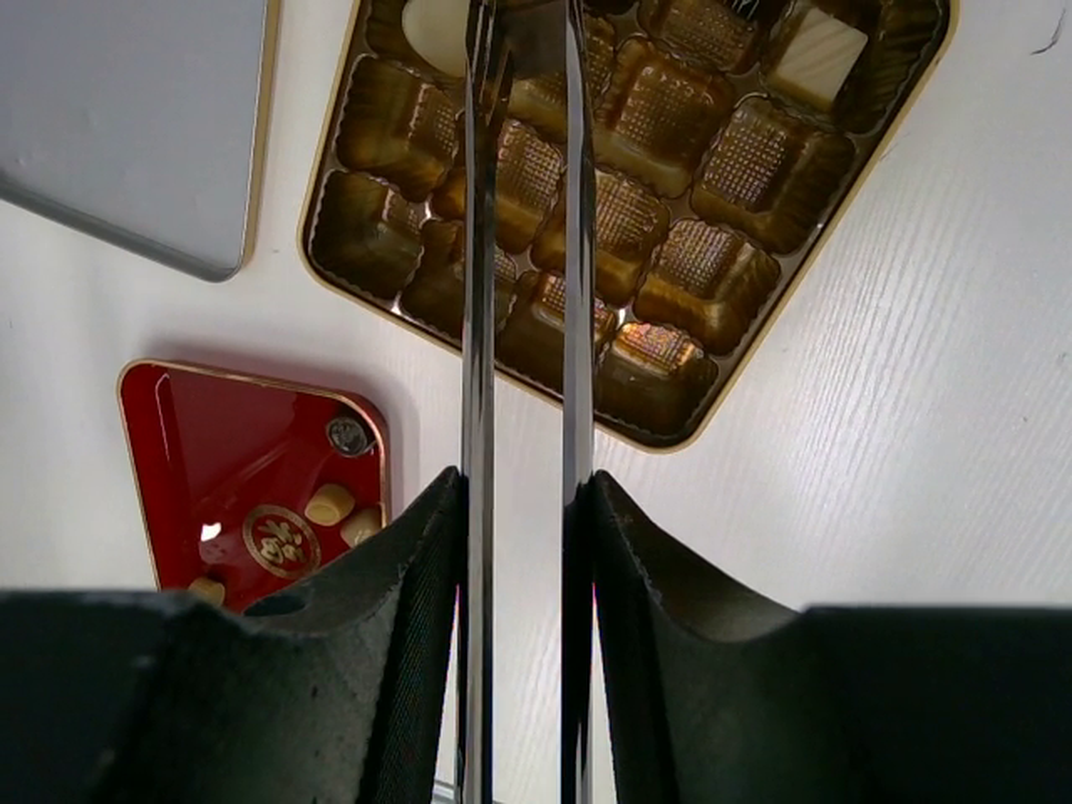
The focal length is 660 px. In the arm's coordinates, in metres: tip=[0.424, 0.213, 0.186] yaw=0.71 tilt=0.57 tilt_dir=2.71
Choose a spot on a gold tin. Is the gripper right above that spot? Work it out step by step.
Gold tin: at (746, 159)
Spot straight below the gripper: (615, 332)
Offset right in the picture: about 0.044 m
Offset up in the picture: about 0.069 m
Picture right, in the arm's axes = (cos(yaw), sin(yaw)) = (cos(0.71), sin(0.71)) = (0.758, 0.652)
Picture up, in the arm's axes = (-sin(yaw), cos(yaw)) = (-0.652, 0.758)
Move = offset right * picture right + offset up * picture up = 0.044 * (0.758, 0.652) + 0.069 * (-0.652, 0.758) = (-0.012, 0.081) m
Goal = tip + move = (0.424, 0.213) + (-0.012, 0.081) = (0.412, 0.294) m
Length of the move = sqrt((-0.012)^2 + 0.081^2) = 0.082 m
Lined up (within 0.02 m)? 0.082 >= 0.02, so no
